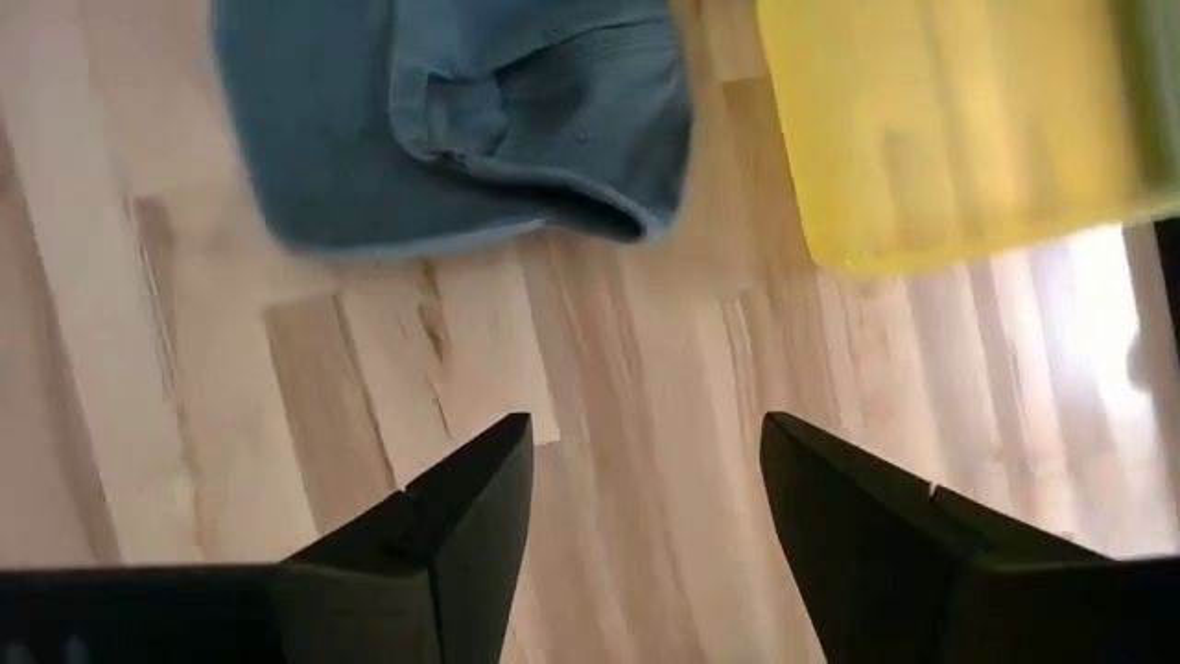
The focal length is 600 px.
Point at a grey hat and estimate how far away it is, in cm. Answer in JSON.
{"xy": [456, 122], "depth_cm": 31.0}
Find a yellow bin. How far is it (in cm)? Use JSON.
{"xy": [981, 111], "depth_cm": 36.9}
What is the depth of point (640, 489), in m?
0.338
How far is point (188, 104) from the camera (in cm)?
29.3
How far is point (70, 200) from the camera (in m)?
0.285
